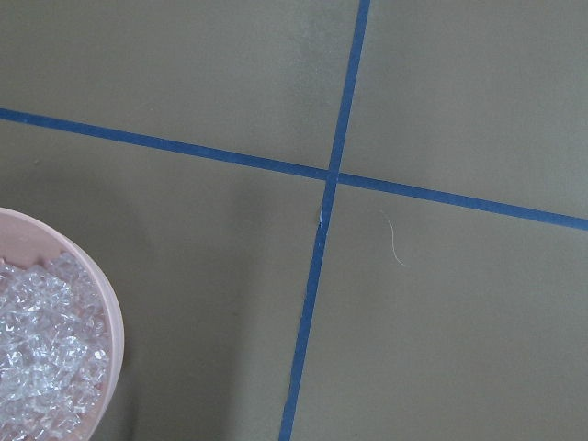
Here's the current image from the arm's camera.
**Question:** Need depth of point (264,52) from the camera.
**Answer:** Point (264,52) sits about 40.7 centimetres away.

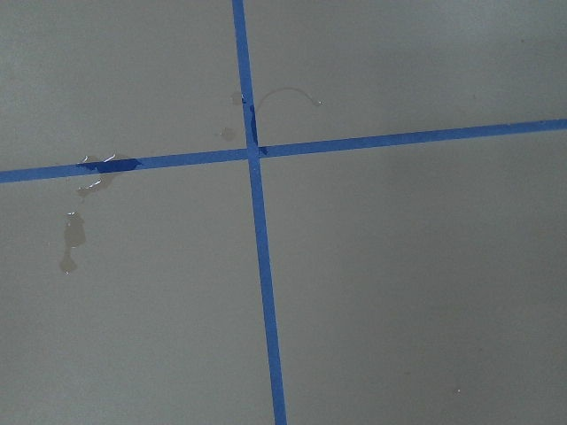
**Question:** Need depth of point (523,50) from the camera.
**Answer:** Point (523,50) sits about 37.7 centimetres away.

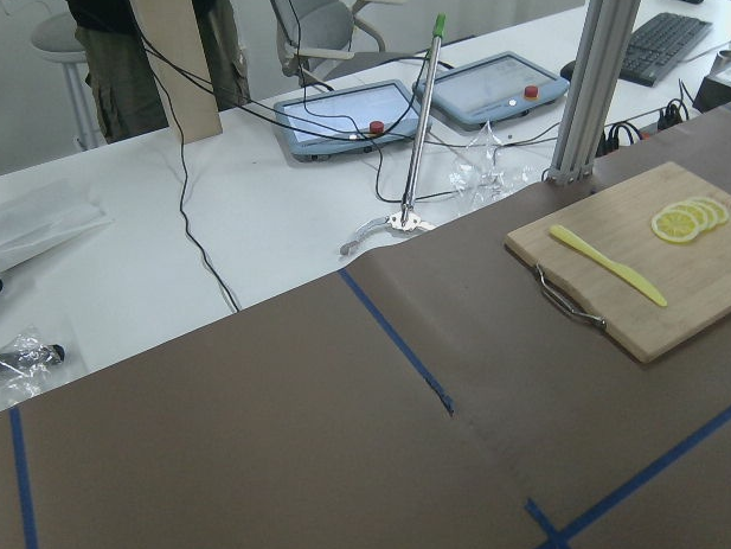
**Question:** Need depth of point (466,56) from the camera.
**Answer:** Point (466,56) sits about 141.4 centimetres away.

